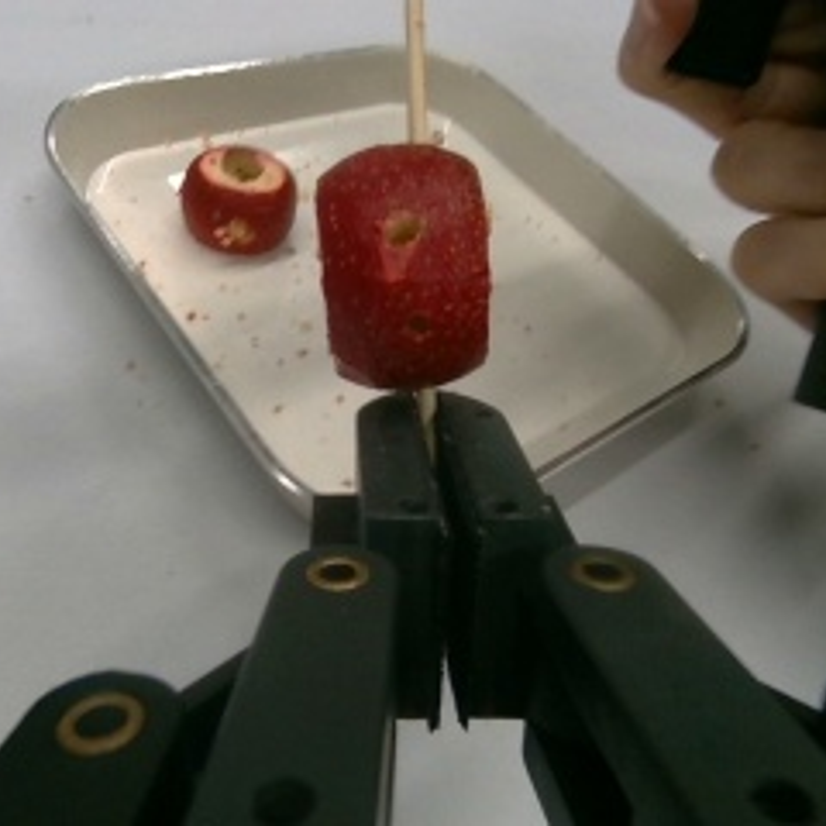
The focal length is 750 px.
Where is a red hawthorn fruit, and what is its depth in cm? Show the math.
Pixel: (397, 197)
Edges: (398, 145), (410, 385)
Size in pixels = √((410 - 398)² + (385 - 145)²) = 240 px
Actual size ≈ 2.8 cm
Distance from the camera = focal length × actual size / size in pixels = 750 × 2.8 / 240 = 8.8 cm
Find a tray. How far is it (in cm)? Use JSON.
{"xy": [614, 308], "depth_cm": 21.5}
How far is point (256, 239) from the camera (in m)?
0.18
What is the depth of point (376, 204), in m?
0.08
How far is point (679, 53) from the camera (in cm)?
13.5
